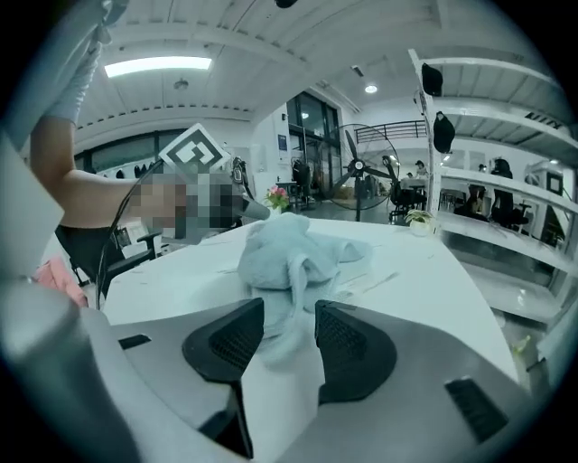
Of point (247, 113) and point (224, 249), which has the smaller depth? point (224, 249)
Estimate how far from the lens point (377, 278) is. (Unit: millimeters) 194
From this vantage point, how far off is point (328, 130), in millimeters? 4940
